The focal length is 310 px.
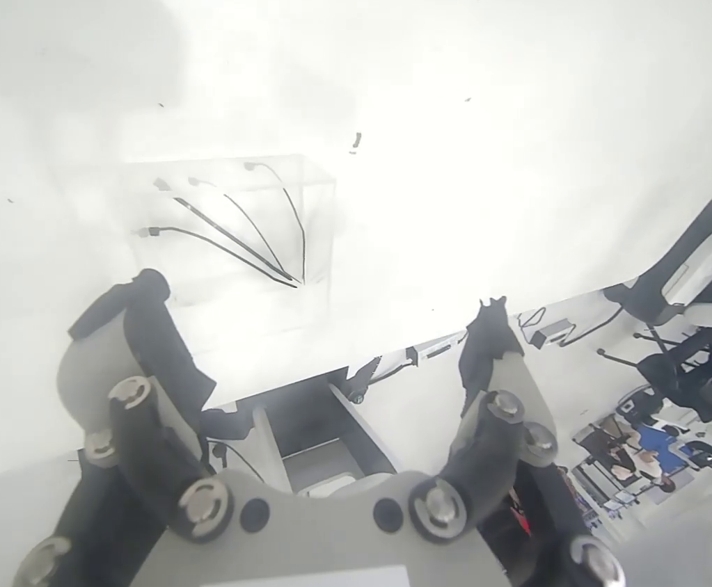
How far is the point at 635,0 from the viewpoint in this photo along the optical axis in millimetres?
212

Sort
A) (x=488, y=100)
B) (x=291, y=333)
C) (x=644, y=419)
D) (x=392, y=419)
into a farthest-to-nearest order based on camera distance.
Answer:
(x=644, y=419)
(x=392, y=419)
(x=291, y=333)
(x=488, y=100)

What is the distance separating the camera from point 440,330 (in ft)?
1.152

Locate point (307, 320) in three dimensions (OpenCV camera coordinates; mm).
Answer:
(-41, 23, 250)

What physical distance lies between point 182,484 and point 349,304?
0.668 feet

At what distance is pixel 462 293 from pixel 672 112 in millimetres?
232

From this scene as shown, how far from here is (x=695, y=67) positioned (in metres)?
0.275

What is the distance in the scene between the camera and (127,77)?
12.0 cm

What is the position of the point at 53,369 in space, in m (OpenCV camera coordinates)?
(-0.188, 0.047, 0.175)

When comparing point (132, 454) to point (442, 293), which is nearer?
point (132, 454)

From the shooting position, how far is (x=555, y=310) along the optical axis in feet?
6.848

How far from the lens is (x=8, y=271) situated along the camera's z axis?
13.8 cm

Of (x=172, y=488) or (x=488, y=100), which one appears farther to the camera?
(x=488, y=100)

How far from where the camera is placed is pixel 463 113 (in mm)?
203

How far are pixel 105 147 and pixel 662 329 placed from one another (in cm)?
391.0

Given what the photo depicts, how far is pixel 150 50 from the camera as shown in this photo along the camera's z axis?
4.69 inches

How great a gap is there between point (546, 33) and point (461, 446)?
24.2 centimetres
